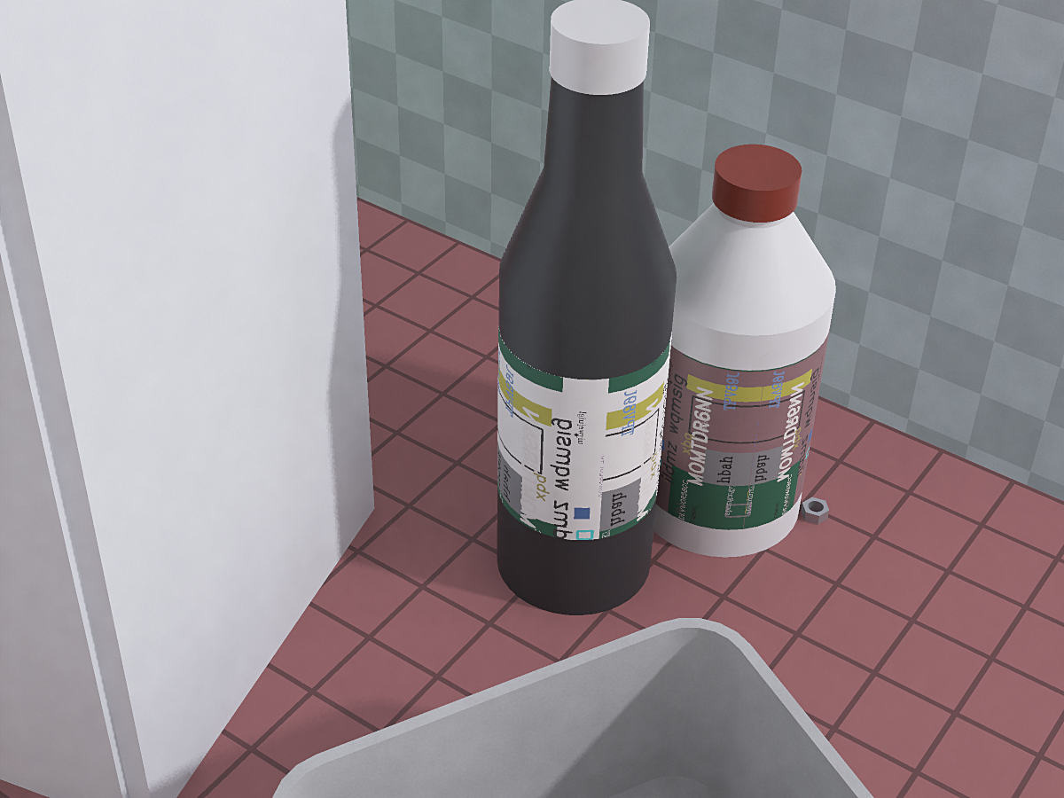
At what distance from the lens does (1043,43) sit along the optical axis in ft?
2.724

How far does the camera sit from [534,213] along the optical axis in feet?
1.791

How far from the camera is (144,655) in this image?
0.519 m

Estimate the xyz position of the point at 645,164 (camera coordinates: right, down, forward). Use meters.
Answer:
(0.069, -0.142, 1.024)

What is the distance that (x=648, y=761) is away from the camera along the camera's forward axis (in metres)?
0.566

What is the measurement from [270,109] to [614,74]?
10.3 cm

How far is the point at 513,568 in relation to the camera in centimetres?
63.5

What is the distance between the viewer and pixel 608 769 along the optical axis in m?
0.558

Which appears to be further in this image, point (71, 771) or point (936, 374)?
point (936, 374)

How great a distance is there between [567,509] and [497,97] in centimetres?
52.2

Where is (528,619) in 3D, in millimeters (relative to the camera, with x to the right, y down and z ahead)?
(-2, 83, 633)

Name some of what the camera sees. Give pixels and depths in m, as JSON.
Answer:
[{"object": "nut", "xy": [816, 506], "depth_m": 0.680}]

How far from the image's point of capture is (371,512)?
2.215ft

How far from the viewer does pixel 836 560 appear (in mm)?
660

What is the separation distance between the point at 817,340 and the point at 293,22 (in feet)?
0.726

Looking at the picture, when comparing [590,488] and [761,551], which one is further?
[761,551]

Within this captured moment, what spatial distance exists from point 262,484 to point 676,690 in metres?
0.154

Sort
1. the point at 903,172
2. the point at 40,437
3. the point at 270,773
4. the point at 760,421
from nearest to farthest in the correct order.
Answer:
the point at 40,437, the point at 270,773, the point at 760,421, the point at 903,172
